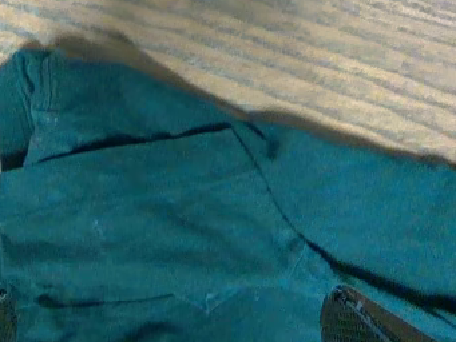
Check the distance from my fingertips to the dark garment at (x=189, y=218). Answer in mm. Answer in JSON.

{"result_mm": 134}

